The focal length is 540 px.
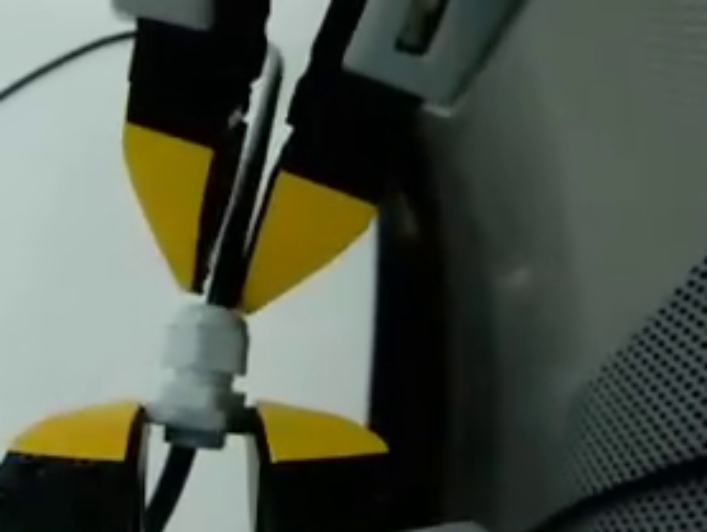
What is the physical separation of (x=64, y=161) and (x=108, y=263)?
9.0cm

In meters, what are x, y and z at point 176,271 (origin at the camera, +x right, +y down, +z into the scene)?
(-0.040, 0.002, 0.119)

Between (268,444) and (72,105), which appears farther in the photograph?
(72,105)

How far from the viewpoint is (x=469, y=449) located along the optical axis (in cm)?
20.9

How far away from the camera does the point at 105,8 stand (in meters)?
0.365

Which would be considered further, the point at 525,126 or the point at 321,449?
the point at 525,126

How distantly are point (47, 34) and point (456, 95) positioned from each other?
42.1 cm

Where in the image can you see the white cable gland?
[192, 367]

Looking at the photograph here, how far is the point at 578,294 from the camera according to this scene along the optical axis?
22.7 cm

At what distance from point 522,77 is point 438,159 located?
7.2 centimetres

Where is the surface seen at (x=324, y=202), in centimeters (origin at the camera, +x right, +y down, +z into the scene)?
(-0.6, -1.2, 10.2)

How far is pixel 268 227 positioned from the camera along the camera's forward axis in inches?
4.18

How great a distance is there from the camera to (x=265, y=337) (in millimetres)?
237

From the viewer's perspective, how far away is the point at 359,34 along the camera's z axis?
0.083 meters

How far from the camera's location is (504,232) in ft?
0.801

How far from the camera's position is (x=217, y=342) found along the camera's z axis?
107 mm

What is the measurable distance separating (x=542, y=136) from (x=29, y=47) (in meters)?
0.400

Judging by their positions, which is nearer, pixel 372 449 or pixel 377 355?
pixel 372 449
